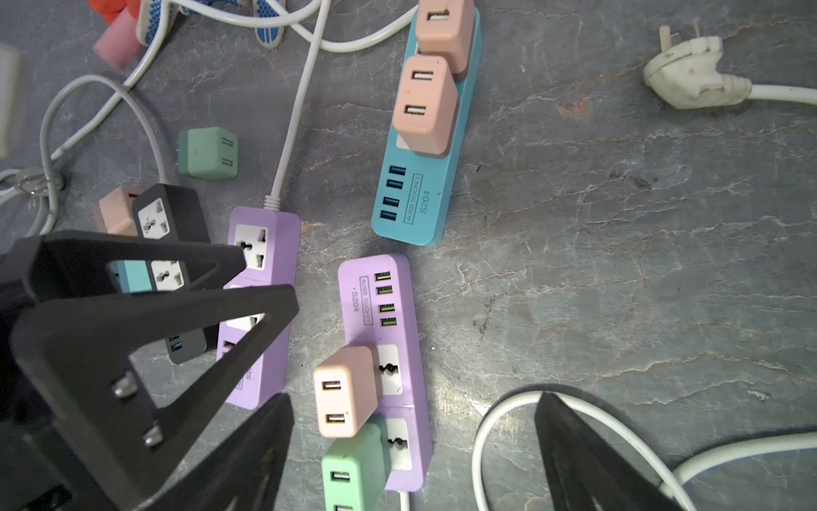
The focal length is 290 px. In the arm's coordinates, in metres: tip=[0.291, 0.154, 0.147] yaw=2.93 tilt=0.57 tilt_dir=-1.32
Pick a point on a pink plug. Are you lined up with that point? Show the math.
Pink plug: at (117, 47)
Spot straight below the gripper: (458, 322)
Error right in the picture ≈ -0.340 m
Error up in the picture ≈ 0.251 m
Picture right, in the arm's axes = (cos(yaw), sin(yaw)) = (cos(2.93), sin(2.93)) = (-0.978, 0.210)
Picture up, in the arm's axes = (-sin(yaw), cos(yaw)) = (-0.210, -0.978)
Move = error right × picture right + error up × picture up = -0.340 × (-0.978, 0.210) + 0.251 × (-0.210, -0.978) = (0.280, -0.317) m
Goal = tip + move = (0.291, 0.154) + (0.280, -0.317) = (0.571, -0.163) m
Length of the move = √(0.280² + (-0.317)²) = 0.423 m
Lined up (within 0.02 m)? 0.423 ≥ 0.02, so no
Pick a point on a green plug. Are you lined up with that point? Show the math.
Green plug: at (208, 146)
Spot straight below the gripper: (458, 322)
Error right in the picture ≈ -0.223 m
Error up in the picture ≈ 0.144 m
Picture right, in the arm's axes = (cos(yaw), sin(yaw)) = (cos(2.93), sin(2.93)) = (-0.978, 0.210)
Picture up, in the arm's axes = (-sin(yaw), cos(yaw)) = (-0.210, -0.978)
Move = error right × picture right + error up × picture up = -0.223 × (-0.978, 0.210) + 0.144 × (-0.210, -0.978) = (0.188, -0.188) m
Goal = tip + move = (0.291, 0.154) + (0.188, -0.188) = (0.479, -0.034) m
Length of the move = √(0.188² + (-0.188)²) = 0.266 m
Lined up (within 0.02 m)? 0.266 ≥ 0.02, so no
